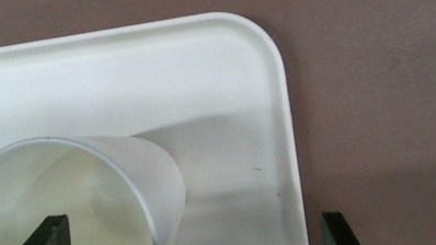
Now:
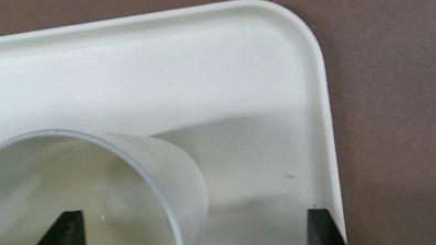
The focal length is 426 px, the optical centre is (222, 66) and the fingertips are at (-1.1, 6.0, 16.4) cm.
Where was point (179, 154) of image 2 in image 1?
[157, 153]
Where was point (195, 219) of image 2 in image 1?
[170, 213]
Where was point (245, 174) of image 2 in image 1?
[218, 168]
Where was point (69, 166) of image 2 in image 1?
[60, 165]
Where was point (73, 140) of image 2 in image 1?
[62, 145]
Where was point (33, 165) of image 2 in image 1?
[28, 166]
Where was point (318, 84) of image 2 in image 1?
[279, 88]
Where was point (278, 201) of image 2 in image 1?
[248, 191]
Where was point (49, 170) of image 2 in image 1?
[43, 169]
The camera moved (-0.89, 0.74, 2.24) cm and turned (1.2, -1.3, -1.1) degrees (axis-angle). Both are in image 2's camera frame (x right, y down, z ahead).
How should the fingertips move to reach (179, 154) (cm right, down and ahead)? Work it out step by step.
Match in image 1: (157, 153)
Lens distortion: small
Without the rotation = (157, 153) rotated by (-1.2, 1.3, 1.1) degrees = (165, 161)
Disparity in x = 165 - 179 = -14 px
Pixels from centre = 165 - 222 = -57 px
Depth = (focal length * move right - pixels from centre * move ahead) / disparity = (426 * (-0.89) - (-57) * 2.24) / (-14) = (-379.14 - (-127.68)) / (-14) = -251.46 / (-14) = 18.0 cm
Right of the camera = (x - centre x) * depth / focal length = (179 - 222) * 18.0 / 426 = -1.8 cm
Down from the camera = (y - centre y) * depth / focal length = (154 - 66) * 18.0 / 426 = 3.7 cm
Offset = (right, down, depth) - fingertips = (-1.8, 3.7, 18.0) - (-1.1, 6.0, 16.4) = (-0.7, -2.3, 1.6) cm
Between the fingers? no
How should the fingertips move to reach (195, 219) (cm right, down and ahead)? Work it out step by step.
Match in image 1: (170, 213)
Lens distortion: small
Without the rotation = (170, 213) rotated by (-1.2, 1.3, 1.1) degrees = (177, 222)
Disparity in x = 177 - 195 = -18 px
Pixels from centre = 177 - 222 = -45 px
Depth = (focal length * move right - pixels from centre * move ahead) / disparity = (426 * (-0.89) - (-45) * 2.24) / (-18) = (-379.14 - (-100.8)) / (-18) = -278.34 / (-18) = 15.5 cm
Right of the camera = (x - centre x) * depth / focal length = (195 - 222) * 15.5 / 426 = -1.0 cm
Down from the camera = (y - centre y) * depth / focal length = (219 - 66) * 15.5 / 426 = 5.6 cm
Offset = (right, down, depth) - fingertips = (-1.0, 5.6, 15.5) - (-1.1, 6.0, 16.4) = (0.1, -0.4, -0.9) cm
Between the fingers? yes
